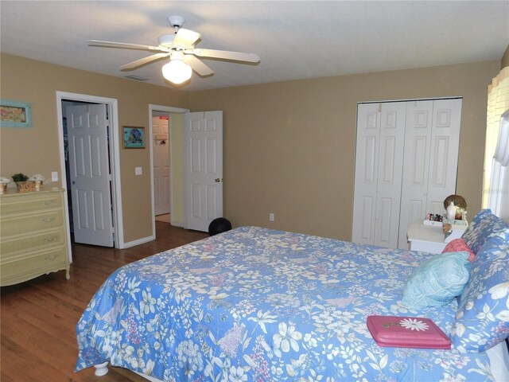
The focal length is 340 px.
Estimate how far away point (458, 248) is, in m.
2.080
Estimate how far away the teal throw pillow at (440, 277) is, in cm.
167.9
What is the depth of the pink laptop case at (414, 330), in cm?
143.6
